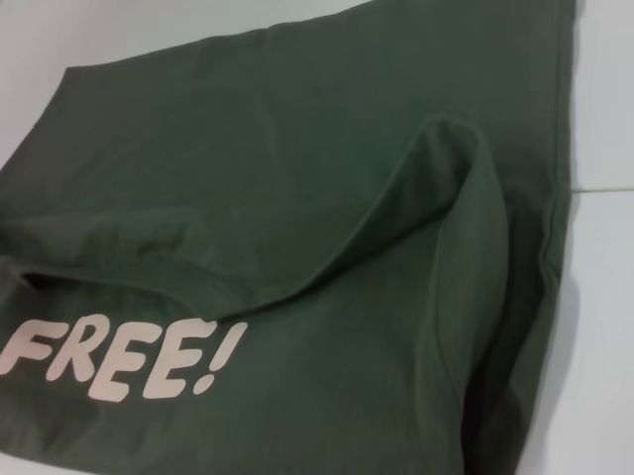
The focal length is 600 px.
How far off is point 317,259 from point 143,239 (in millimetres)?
151

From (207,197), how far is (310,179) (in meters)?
0.08

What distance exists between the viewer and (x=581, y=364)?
27.2 centimetres

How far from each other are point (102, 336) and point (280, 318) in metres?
0.13

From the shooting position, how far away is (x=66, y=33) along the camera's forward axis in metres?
0.77

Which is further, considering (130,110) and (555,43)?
(130,110)

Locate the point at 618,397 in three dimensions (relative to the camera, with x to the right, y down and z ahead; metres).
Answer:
(0.126, 0.067, 0.258)

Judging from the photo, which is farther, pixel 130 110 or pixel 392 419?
pixel 130 110

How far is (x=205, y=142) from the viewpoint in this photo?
496 mm

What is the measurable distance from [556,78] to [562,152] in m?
0.07

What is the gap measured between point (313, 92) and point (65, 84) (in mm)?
336

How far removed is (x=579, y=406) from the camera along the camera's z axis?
0.26m

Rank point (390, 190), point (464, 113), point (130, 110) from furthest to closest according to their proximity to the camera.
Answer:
point (130, 110) > point (464, 113) > point (390, 190)

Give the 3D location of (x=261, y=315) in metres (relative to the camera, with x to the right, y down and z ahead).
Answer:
(-0.036, 0.045, 0.355)

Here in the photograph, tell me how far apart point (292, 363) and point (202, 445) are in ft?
0.20

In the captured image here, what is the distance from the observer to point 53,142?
59.2 centimetres

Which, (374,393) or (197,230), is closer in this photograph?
(374,393)

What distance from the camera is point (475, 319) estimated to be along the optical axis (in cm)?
28.6

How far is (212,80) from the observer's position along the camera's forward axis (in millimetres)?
556

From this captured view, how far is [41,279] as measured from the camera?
1.497 ft

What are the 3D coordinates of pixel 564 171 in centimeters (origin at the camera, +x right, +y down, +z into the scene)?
(13.5, -3.8, 33.9)

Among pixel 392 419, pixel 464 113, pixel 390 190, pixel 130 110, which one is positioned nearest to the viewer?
pixel 392 419

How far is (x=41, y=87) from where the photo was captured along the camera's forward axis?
0.69m
